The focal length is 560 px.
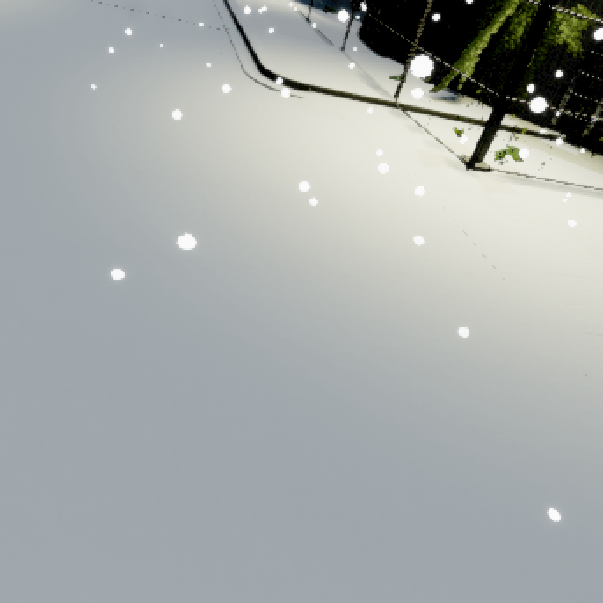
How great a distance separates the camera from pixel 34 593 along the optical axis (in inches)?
125

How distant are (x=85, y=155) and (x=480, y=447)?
6261 millimetres

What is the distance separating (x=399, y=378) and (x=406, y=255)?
2.64m

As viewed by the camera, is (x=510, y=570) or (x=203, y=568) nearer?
(x=203, y=568)

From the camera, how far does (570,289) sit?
830 centimetres

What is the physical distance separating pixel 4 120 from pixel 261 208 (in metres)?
3.99

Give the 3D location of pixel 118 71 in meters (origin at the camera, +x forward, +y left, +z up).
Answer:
(11.07, 3.71, 4.68)

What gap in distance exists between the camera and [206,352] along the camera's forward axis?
5148mm

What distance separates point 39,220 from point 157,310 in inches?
76.5

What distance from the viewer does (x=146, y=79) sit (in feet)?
36.3

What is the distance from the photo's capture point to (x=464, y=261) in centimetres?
813

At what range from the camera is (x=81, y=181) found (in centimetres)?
707

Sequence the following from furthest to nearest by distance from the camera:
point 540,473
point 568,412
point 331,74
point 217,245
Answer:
point 331,74 → point 217,245 → point 568,412 → point 540,473

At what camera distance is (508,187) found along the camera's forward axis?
1107 centimetres

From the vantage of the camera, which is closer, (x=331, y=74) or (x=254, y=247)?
(x=254, y=247)

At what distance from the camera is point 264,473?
14.0ft

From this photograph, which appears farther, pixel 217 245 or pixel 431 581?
pixel 217 245

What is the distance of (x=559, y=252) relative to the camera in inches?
367

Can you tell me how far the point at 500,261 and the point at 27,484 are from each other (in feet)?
22.9

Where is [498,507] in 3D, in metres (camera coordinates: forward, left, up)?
(4.63, -1.56, -1.63)

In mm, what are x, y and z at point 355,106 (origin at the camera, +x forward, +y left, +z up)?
(13057, -1258, 4590)

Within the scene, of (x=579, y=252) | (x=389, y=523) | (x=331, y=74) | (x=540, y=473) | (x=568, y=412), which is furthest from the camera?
(x=331, y=74)

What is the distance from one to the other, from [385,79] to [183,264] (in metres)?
11.6
